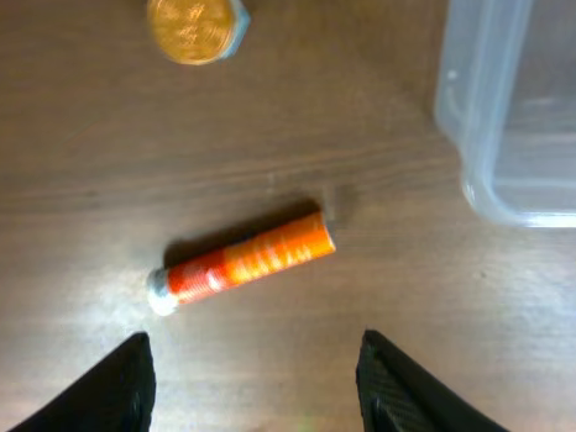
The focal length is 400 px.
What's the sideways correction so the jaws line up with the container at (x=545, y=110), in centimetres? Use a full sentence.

The horizontal offset in the image from the tool tip to the container at (x=545, y=110) is 16.8 cm to the right.

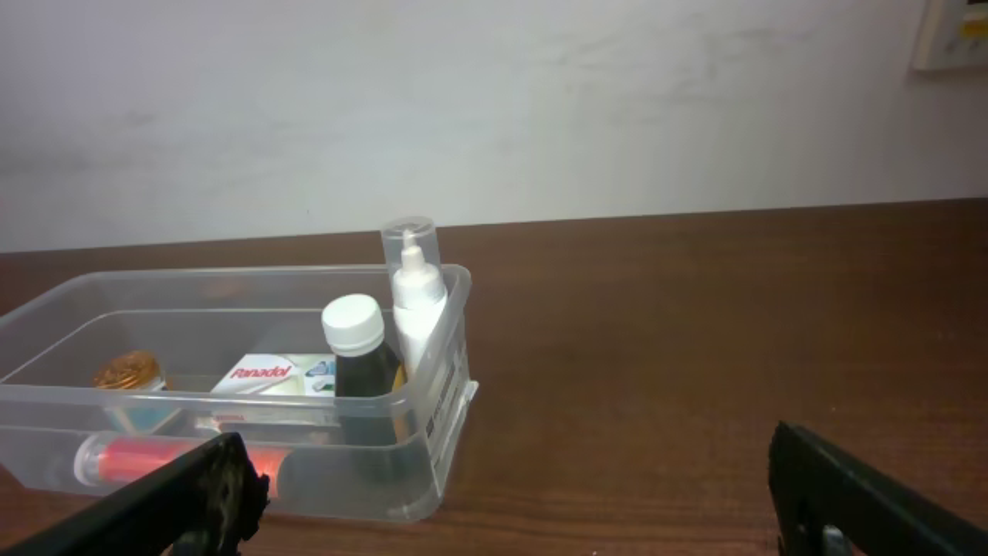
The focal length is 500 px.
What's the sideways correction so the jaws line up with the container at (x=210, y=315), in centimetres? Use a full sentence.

The horizontal offset in the image from the tool tip to the container at (x=210, y=315) is 22.8 cm to the left.

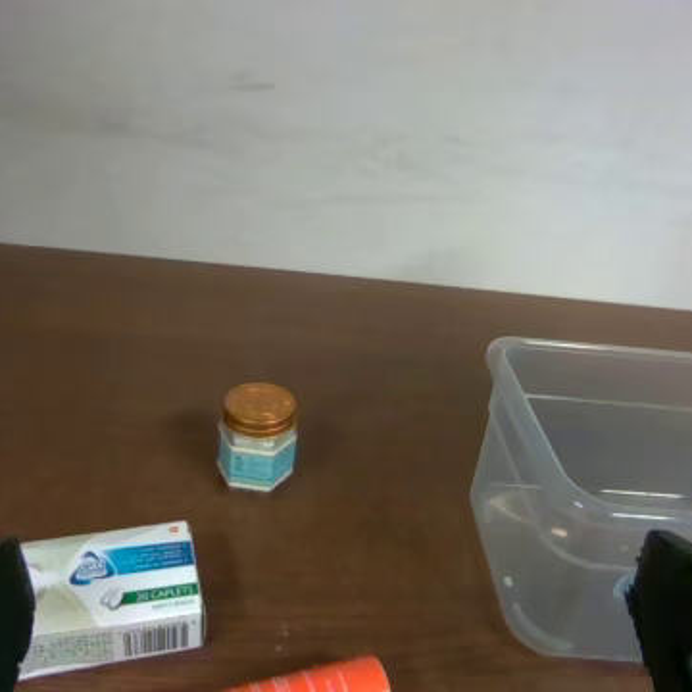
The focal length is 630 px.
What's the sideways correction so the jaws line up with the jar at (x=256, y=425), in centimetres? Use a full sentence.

The horizontal offset in the image from the tool tip to the jar at (x=256, y=425) is 4.3 cm to the left.

